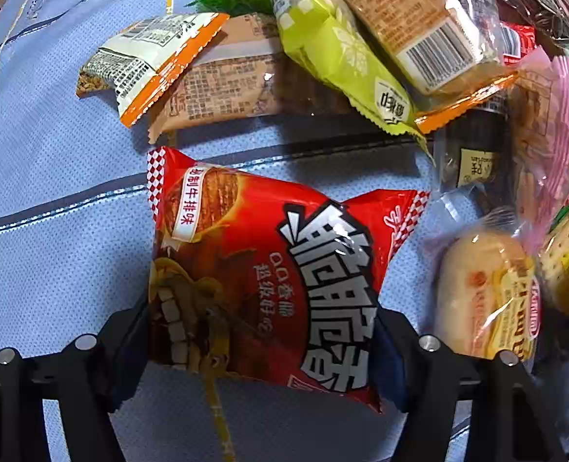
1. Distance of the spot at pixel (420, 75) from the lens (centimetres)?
~9.9cm
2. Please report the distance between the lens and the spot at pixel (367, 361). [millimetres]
~88mm
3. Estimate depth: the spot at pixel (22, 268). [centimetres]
~11.2cm
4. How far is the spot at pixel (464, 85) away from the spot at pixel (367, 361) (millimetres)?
~109mm
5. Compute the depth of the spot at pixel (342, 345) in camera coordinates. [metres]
~0.087m
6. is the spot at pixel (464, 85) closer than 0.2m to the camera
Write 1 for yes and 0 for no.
1
